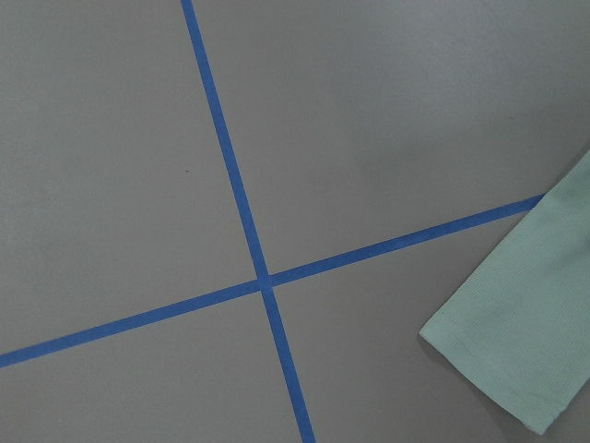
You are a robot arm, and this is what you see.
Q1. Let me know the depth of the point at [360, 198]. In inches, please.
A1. 14.7 inches.

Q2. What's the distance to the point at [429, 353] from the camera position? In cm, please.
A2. 34.7 centimeters.

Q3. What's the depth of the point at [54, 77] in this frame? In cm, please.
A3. 39.4 centimeters.

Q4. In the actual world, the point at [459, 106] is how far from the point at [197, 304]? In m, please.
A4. 0.291 meters.

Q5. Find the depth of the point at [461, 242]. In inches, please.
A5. 14.4 inches.

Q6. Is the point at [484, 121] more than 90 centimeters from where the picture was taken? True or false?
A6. False.

